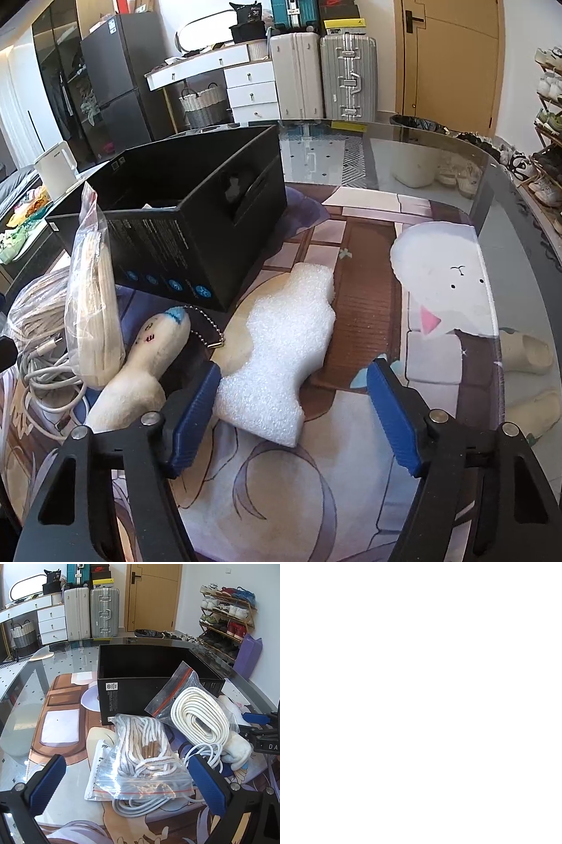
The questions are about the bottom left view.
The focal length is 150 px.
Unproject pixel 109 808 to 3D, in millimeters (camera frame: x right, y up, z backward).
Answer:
(-28, -103, -115)

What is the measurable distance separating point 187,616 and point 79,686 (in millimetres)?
2467

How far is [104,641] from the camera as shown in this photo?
1.606 feet

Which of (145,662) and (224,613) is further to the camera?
(224,613)

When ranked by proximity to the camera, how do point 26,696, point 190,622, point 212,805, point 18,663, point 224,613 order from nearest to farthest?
point 212,805, point 26,696, point 224,613, point 18,663, point 190,622

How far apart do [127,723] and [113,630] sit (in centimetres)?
181.9

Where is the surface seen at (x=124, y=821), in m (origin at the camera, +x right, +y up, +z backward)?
(-0.012, -0.112, -0.106)

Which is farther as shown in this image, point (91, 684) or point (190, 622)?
point (190, 622)

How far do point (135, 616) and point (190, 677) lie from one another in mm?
2382

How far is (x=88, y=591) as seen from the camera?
1253 mm

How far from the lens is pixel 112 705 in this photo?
0.173m

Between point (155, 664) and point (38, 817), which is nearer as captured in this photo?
point (38, 817)

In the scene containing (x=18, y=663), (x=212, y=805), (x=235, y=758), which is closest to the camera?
(x=212, y=805)

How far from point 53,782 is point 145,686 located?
0.132 meters

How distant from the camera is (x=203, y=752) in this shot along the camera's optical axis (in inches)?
5.82

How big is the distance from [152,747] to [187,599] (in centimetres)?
261.5

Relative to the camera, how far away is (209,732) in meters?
0.154

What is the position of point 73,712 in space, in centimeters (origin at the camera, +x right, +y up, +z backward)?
(-10.0, -1.3, -20.6)

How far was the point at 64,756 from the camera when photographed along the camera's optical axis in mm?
151

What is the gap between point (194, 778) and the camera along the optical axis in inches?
3.63

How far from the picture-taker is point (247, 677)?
49.43 inches

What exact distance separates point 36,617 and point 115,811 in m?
2.258

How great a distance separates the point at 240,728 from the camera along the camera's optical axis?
0.579 ft
